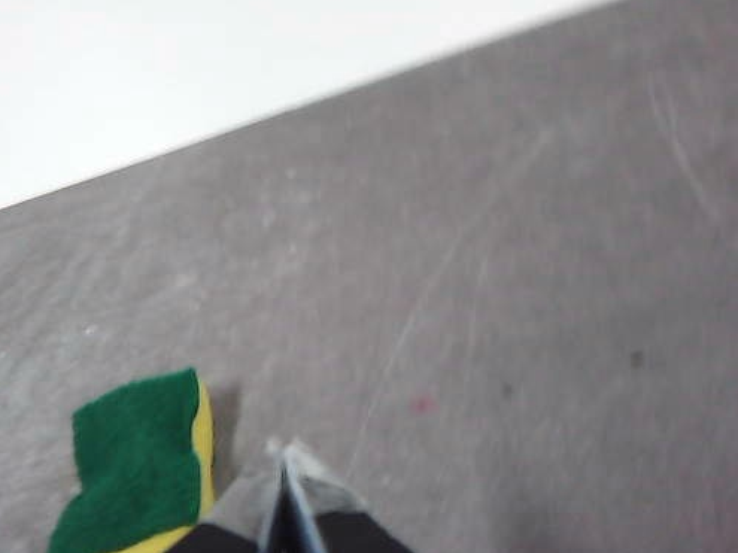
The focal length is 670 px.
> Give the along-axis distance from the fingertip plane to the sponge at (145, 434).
6.0 in
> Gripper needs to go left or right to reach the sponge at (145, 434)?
Left
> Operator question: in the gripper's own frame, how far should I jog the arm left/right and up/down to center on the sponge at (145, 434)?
Left by 2.5 in / down by 3.2 in
